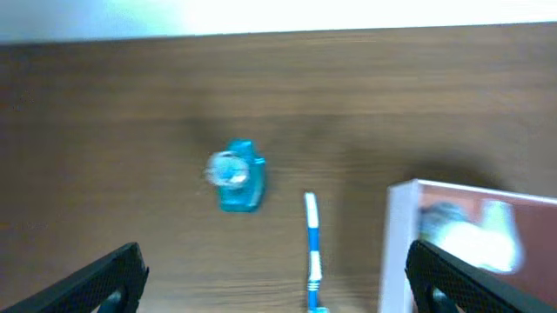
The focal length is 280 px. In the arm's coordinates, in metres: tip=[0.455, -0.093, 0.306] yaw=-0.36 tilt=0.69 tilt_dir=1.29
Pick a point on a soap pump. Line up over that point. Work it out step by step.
Soap pump: pixel (474, 239)
Where the gripper would land: (291, 231)
Gap right in the image ≈ 0.175 m
Gap up in the image ≈ -0.003 m
Image right, in the arm's axes = (cos(yaw), sin(yaw)) = (cos(-0.36), sin(-0.36)) = (0.936, -0.352)
Image up, in the arm's axes = (-sin(yaw), cos(yaw)) = (0.352, 0.936)
Move = gap right × image right + gap up × image up = 0.175 × (0.936, -0.352) + (-0.003) × (0.352, 0.936) = (0.163, -0.064) m
Target = tip + move = (0.455, -0.093) + (0.163, -0.064) = (0.618, -0.157) m
Distance to move = √(0.163² + (-0.064)²) = 0.175 m
Lined up to begin with (within 0.02 m)? 0.175 ≥ 0.02, so no
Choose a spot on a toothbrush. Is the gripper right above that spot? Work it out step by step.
Toothbrush: pixel (312, 252)
Where the gripper would land: (291, 231)
Gap right in the image ≈ 0.028 m
Gap up in the image ≈ -0.028 m
Image right, in the arm's axes = (cos(yaw), sin(yaw)) = (cos(-0.36), sin(-0.36)) = (0.936, -0.352)
Image up, in the arm's axes = (-sin(yaw), cos(yaw)) = (0.352, 0.936)
Move = gap right × image right + gap up × image up = 0.028 × (0.936, -0.352) + (-0.028) × (0.352, 0.936) = (0.016, -0.036) m
Target = tip + move = (0.455, -0.093) + (0.016, -0.036) = (0.471, -0.129) m
Distance to move = √(0.016² + (-0.036)²) = 0.039 m
Lined up (within 0.02 m)? 0.039 ≥ 0.02, so no
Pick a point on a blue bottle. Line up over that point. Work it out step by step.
Blue bottle: pixel (235, 176)
Where the gripper would land: (291, 231)
Gap right in the image ≈ -0.048 m
Gap up in the image ≈ 0.050 m
Image right, in the arm's axes = (cos(yaw), sin(yaw)) = (cos(-0.36), sin(-0.36)) = (0.936, -0.352)
Image up, in the arm's axes = (-sin(yaw), cos(yaw)) = (0.352, 0.936)
Move = gap right × image right + gap up × image up = -0.048 × (0.936, -0.352) + 0.050 × (0.352, 0.936) = (-0.027, 0.064) m
Target = tip + move = (0.455, -0.093) + (-0.027, 0.064) = (0.428, -0.029) m
Distance to move = √((-0.027)² + 0.064²) = 0.069 m
Lined up to begin with (within 0.02 m)? 0.069 ≥ 0.02, so no
